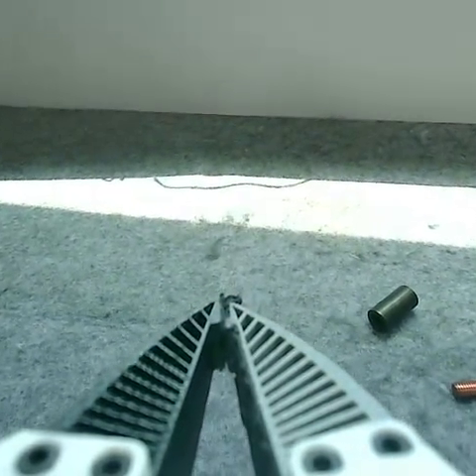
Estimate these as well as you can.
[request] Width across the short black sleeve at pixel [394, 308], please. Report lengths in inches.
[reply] 0.7 in
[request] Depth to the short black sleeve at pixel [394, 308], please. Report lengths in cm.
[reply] 30.6 cm
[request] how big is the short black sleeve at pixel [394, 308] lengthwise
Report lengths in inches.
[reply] 1.5 in
